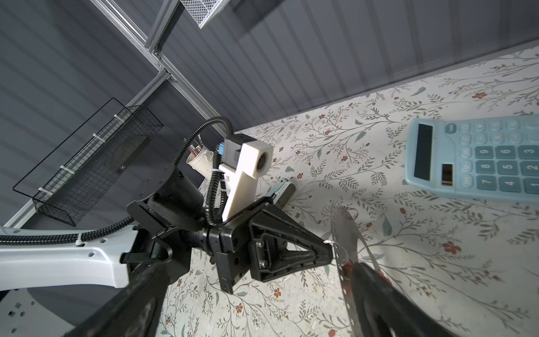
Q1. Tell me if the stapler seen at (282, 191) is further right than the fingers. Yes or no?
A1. yes

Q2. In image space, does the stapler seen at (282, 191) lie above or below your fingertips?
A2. above

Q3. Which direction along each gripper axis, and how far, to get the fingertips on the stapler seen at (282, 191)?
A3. right by 0.055 metres; down by 0.156 metres; forward by 0.294 metres

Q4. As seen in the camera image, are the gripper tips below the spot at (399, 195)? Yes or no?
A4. yes

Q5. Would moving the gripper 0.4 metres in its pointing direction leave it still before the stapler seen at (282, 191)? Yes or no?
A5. no

